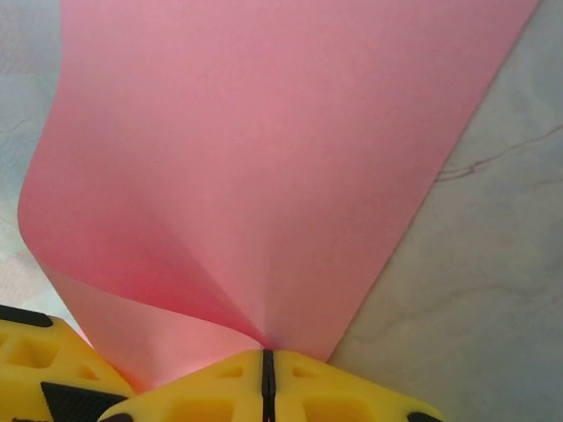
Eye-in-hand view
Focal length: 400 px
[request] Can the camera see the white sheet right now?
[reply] No
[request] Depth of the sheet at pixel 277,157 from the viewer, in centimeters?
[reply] 7.5
